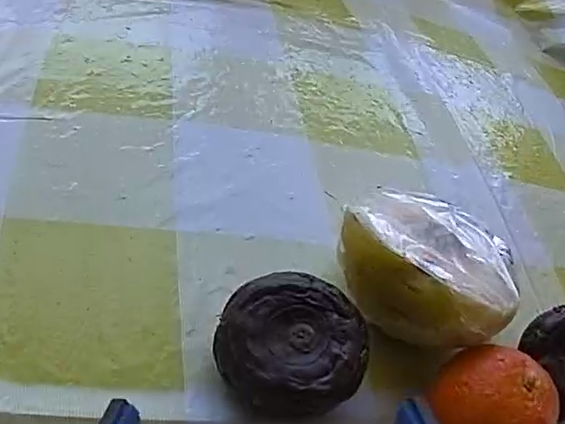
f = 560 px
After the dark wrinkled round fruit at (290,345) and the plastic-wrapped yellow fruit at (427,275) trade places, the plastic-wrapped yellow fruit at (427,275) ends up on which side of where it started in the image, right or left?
Left.
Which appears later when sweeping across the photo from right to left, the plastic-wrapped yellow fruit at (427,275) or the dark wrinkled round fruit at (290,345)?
The dark wrinkled round fruit.
